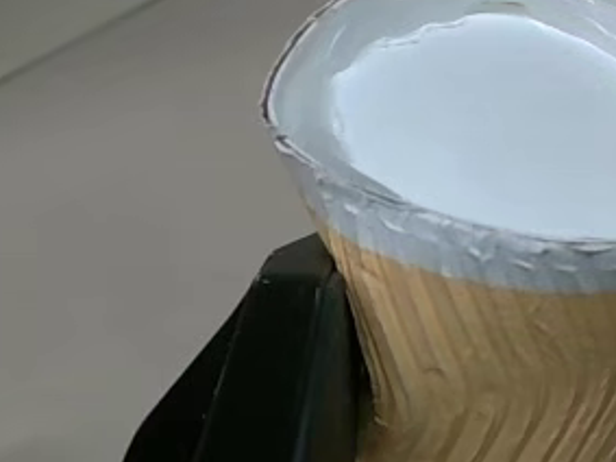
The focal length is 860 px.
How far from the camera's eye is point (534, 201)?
0.280ft

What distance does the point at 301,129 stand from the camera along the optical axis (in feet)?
0.299

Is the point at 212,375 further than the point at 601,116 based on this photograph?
No

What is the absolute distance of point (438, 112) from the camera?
0.317 ft

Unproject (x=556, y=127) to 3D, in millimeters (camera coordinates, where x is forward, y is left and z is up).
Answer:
(95, -28, 12)

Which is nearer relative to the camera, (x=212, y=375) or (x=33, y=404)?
(x=212, y=375)

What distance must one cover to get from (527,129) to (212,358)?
4.4cm

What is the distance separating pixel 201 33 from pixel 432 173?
221 mm

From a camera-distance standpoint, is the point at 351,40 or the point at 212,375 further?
the point at 351,40

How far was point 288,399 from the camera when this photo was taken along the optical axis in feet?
0.224

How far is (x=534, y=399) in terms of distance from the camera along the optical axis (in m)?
0.081

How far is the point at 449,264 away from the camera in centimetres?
7.4

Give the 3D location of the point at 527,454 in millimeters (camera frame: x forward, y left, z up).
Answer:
(85, -22, -23)

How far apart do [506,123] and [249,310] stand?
37 mm

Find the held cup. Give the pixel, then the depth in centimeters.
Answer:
(512, 323), 7.6 centimeters

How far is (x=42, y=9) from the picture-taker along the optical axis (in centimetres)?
31.7

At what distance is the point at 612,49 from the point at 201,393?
6.7 centimetres

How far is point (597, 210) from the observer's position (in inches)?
3.33
